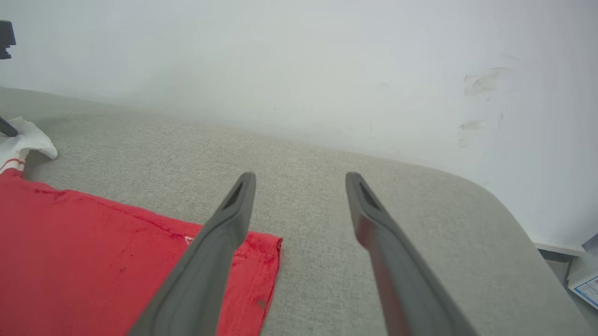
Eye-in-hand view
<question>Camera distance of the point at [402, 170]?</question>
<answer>35.5 centimetres</answer>
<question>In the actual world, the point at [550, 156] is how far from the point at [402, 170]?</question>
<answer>42.4 centimetres</answer>
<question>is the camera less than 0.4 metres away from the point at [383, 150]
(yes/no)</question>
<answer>no</answer>
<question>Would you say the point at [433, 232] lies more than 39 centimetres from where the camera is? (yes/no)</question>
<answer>no</answer>
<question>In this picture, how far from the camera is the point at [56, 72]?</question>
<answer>62.9 centimetres</answer>
